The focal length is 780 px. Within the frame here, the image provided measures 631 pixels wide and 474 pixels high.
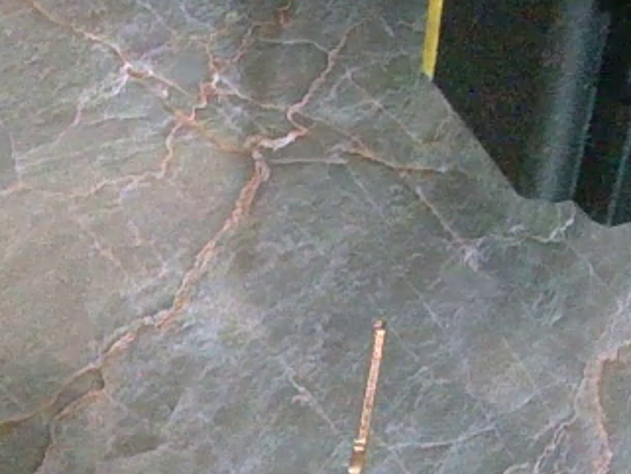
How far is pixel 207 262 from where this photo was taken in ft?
0.496

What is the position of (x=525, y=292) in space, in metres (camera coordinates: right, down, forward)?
(0.049, 0.013, 0.177)

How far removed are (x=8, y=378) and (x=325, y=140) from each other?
0.258 ft

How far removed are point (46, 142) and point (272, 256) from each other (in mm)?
48

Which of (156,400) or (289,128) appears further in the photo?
(289,128)

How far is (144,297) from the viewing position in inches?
5.72

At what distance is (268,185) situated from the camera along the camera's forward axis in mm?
160

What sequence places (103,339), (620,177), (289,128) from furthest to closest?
(289,128), (103,339), (620,177)

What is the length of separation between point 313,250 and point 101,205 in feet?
0.141

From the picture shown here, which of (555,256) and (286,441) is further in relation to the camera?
(555,256)

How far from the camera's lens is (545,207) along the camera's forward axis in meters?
0.185

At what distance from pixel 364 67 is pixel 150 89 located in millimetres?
49

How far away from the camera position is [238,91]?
0.532 ft

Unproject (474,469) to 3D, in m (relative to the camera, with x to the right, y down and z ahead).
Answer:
(0.034, 0.049, 0.162)

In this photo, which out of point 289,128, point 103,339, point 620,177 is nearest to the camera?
point 620,177

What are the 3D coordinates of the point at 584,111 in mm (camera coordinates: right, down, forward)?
(41, -19, 117)

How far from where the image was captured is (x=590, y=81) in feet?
0.377

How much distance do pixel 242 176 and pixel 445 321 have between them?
5.4 cm

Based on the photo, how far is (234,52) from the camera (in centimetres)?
16.4

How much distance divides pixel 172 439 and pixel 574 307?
0.324ft

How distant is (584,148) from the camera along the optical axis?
0.121m

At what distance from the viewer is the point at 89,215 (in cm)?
14.5

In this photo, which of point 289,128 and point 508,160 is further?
point 289,128
